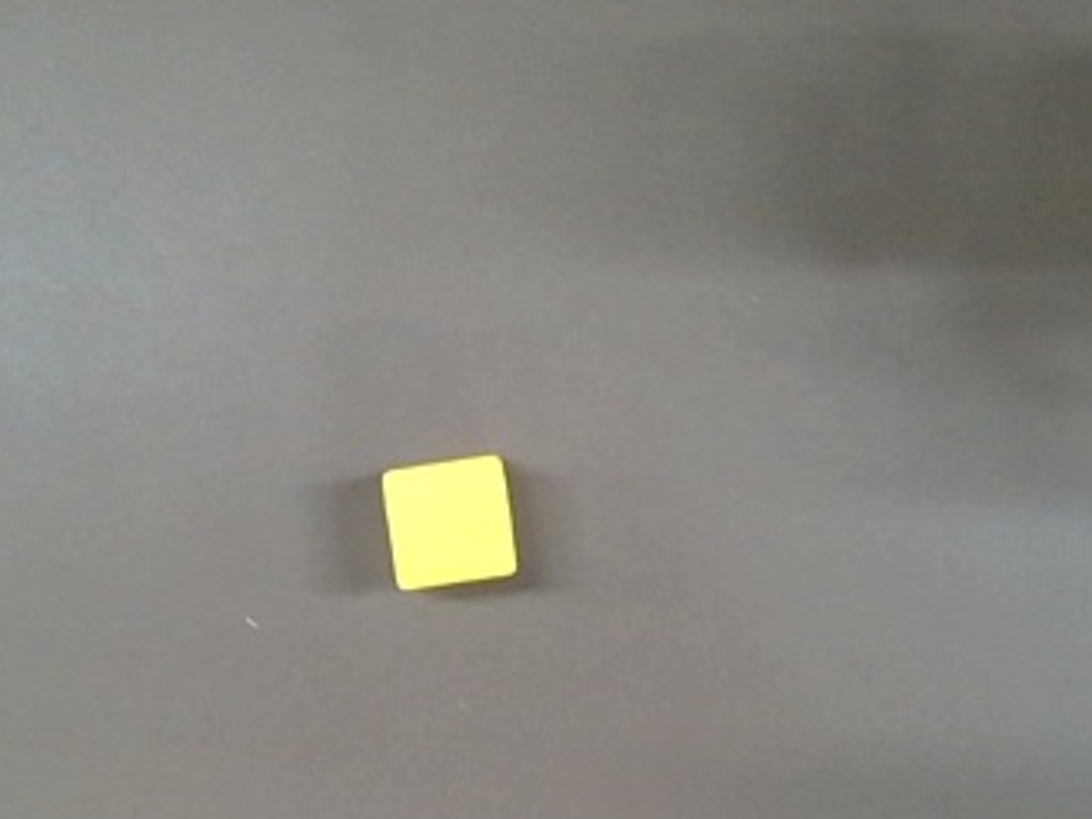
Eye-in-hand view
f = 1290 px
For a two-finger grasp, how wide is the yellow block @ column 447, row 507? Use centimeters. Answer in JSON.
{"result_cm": 4.9}
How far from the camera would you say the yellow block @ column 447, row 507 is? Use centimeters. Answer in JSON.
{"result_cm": 52.6}
